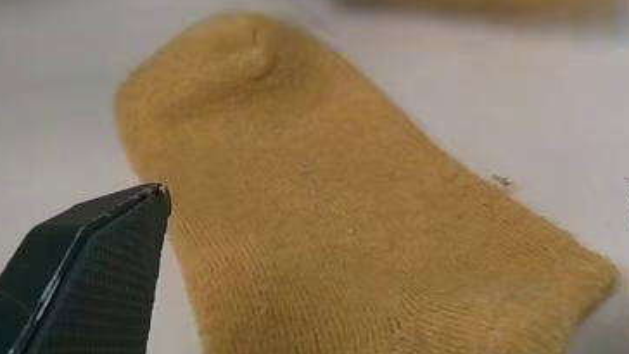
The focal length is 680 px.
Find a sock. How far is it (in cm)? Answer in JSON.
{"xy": [387, 308], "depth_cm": 14.0}
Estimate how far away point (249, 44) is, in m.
0.194
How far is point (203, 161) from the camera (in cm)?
18.1
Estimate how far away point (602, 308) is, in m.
0.152
